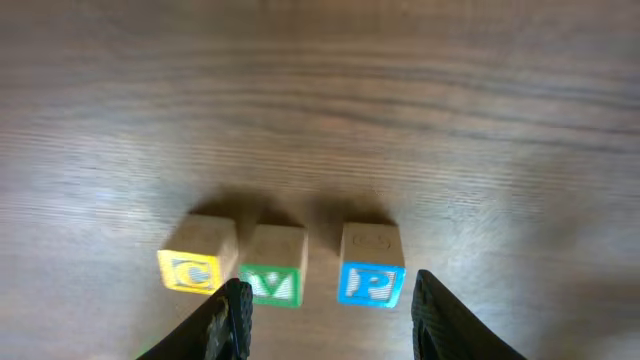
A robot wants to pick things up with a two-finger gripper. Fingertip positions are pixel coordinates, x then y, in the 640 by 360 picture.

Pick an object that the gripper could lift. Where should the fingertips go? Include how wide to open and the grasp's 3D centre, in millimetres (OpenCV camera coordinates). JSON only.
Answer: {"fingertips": [[319, 249], [417, 256]], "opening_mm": 53, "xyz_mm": [26, 39, 176]}

